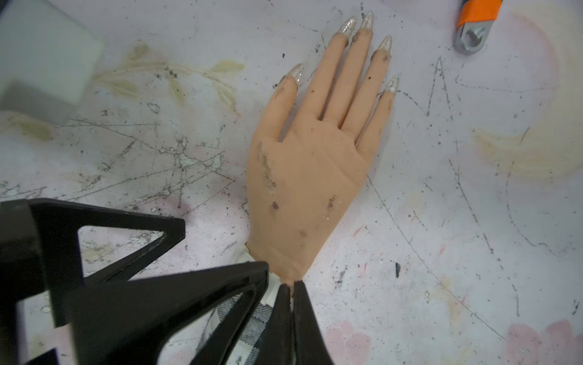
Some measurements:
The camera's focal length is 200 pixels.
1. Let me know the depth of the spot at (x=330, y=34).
Approx. 7.0 inches.
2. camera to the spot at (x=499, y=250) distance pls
Approx. 7.5 inches.
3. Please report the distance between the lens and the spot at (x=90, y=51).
Approx. 2.6 inches.
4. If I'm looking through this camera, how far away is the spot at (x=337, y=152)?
Approx. 6.0 inches.
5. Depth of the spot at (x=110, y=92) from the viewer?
Approx. 6.8 inches.
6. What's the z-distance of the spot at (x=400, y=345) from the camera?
Approx. 7.4 inches.
